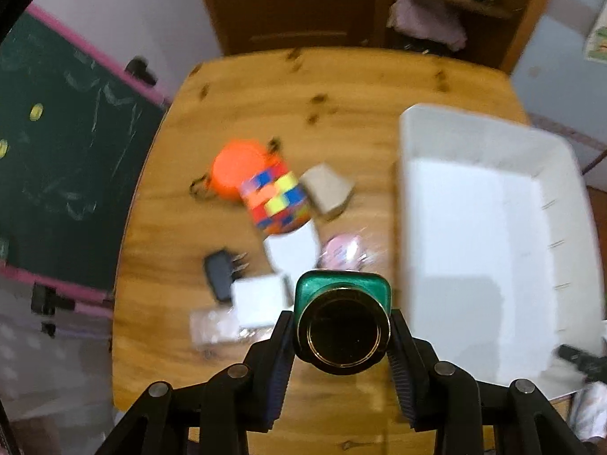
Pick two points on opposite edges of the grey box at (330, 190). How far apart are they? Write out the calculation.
Actual size ≈ 6.5 cm
Opposite edges: (317, 164), (342, 212)
Size in pixels = √((342 - 317)² + (212 - 164)²) = 54 px
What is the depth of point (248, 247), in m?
0.315
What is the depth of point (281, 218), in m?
0.282
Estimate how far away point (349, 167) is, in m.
0.343
